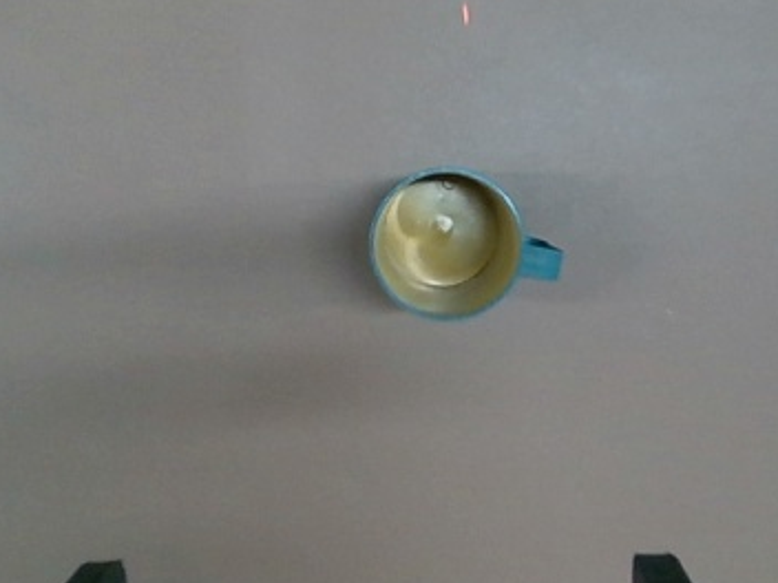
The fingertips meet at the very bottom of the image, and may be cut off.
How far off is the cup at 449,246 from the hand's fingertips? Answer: Approximately 38.5 centimeters.
